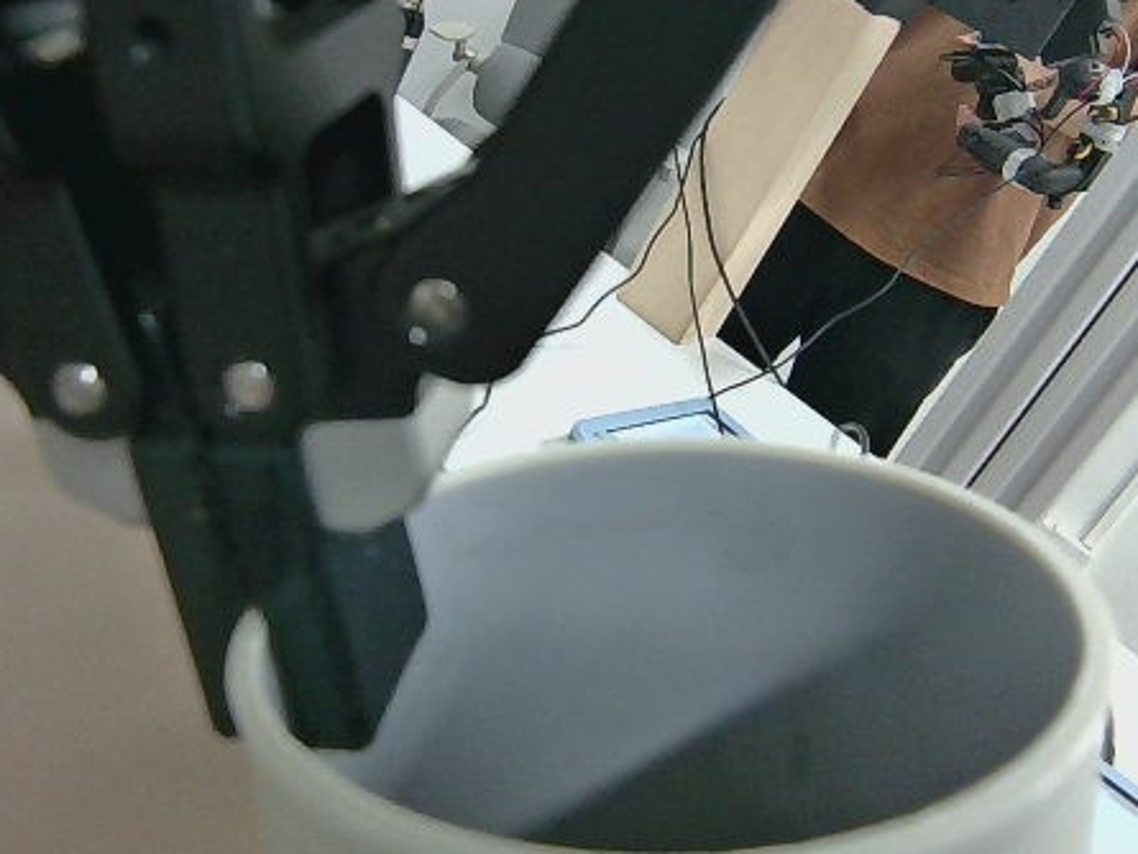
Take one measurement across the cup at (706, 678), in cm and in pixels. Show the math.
Physical span ~ 8.4 cm
Edges: (228, 678), (1108, 678)
Span in the image = 1108 - 228 = 880 px
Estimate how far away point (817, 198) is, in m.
1.547
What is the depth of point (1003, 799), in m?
0.098
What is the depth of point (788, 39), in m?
1.179
